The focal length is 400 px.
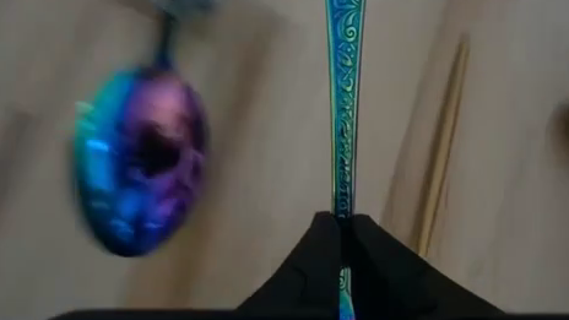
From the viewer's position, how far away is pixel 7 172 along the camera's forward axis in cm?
13.8

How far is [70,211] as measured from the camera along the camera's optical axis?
0.466 feet

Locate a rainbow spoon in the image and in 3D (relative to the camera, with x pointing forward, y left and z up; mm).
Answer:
(345,79), at (93, -14, 19)

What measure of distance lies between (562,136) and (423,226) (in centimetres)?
10.7

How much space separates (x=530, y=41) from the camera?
0.214 meters

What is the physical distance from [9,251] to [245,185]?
0.082 m

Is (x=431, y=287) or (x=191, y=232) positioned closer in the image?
(x=431, y=287)

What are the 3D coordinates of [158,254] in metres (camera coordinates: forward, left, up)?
(0.148, 0.046, -0.035)

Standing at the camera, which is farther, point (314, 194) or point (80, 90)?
point (314, 194)

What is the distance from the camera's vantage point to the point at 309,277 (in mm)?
68

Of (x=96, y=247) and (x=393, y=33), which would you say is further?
(x=393, y=33)

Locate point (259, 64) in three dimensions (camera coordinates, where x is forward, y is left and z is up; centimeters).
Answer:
(16.7, 1.0, 4.0)

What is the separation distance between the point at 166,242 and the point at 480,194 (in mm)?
149

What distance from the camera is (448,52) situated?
196 mm

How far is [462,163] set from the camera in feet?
0.629

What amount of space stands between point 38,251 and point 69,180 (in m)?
0.025

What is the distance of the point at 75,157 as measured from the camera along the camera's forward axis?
0.136m

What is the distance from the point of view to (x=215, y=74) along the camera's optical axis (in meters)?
0.161
